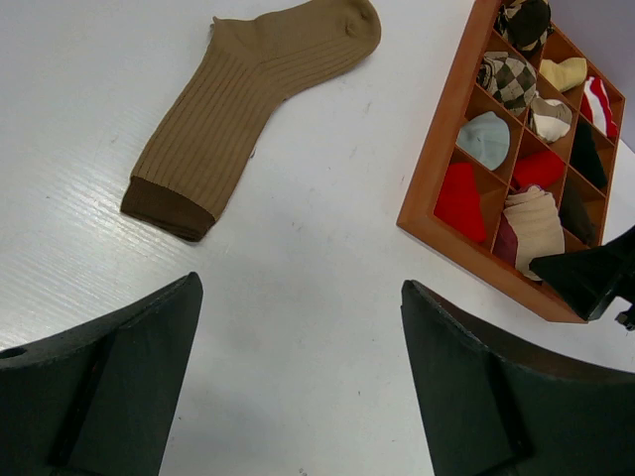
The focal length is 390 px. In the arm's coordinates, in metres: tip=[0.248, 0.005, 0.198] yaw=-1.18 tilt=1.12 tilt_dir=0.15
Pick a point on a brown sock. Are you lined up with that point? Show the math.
Brown sock: at (263, 59)
Spot straight below the gripper: (205, 298)
Error right in the picture ≈ 0.036 m
Error up in the picture ≈ 0.222 m
Picture right, in the arm's axes = (cos(yaw), sin(yaw)) = (cos(-1.18), sin(-1.18)) = (0.381, -0.925)
Picture up, in the arm's axes = (-sin(yaw), cos(yaw)) = (0.925, 0.381)
Move = error right × picture right + error up × picture up = 0.036 × (0.381, -0.925) + 0.222 × (0.925, 0.381) = (0.219, 0.051) m
Target = tip + move = (0.248, 0.005) + (0.219, 0.051) = (0.467, 0.056) m
Distance to move = √(0.219² + 0.051²) = 0.225 m
Lined up (within 0.02 m)? 0.225 ≥ 0.02, so no
